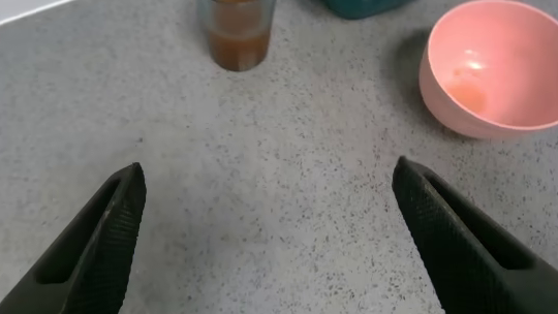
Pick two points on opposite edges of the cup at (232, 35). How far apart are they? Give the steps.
True size ≈ 6.7 cm
Edges: (207, 35), (270, 35)
Apparent size = 270 - 207 = 63 px
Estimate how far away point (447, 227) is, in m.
0.091
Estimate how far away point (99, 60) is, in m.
0.405
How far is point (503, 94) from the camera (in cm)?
36.1
